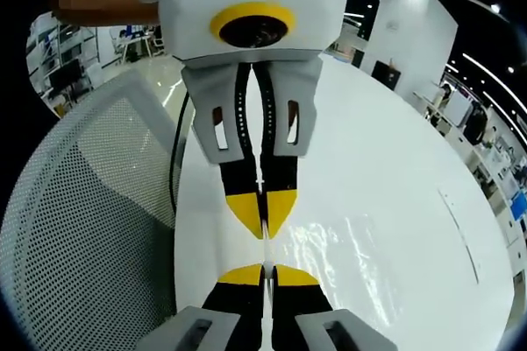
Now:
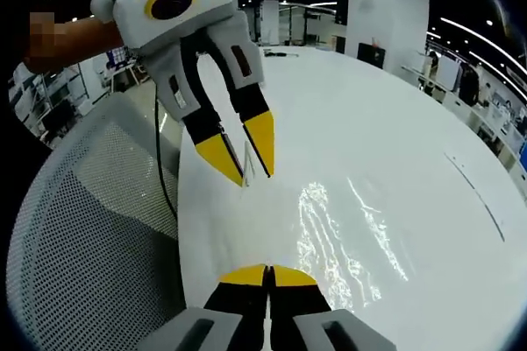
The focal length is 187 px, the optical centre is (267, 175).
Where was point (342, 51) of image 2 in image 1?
[358, 65]
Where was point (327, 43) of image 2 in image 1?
[345, 53]
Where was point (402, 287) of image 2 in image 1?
[375, 311]
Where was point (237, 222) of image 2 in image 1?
[235, 227]
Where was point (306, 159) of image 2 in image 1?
[308, 175]
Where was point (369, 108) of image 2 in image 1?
[375, 133]
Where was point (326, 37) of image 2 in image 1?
[345, 47]
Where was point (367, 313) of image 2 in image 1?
hidden
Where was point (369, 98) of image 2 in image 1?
[377, 122]
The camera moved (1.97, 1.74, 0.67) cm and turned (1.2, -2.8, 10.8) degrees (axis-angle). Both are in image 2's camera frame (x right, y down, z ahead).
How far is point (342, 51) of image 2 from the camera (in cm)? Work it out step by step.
Match in image 1: (358, 65)
Lens distortion: too large to triangulate
Depth ≈ 251.1 cm
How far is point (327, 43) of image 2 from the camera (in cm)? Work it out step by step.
Match in image 1: (345, 53)
Lens distortion: too large to triangulate
Depth ≈ 418.7 cm
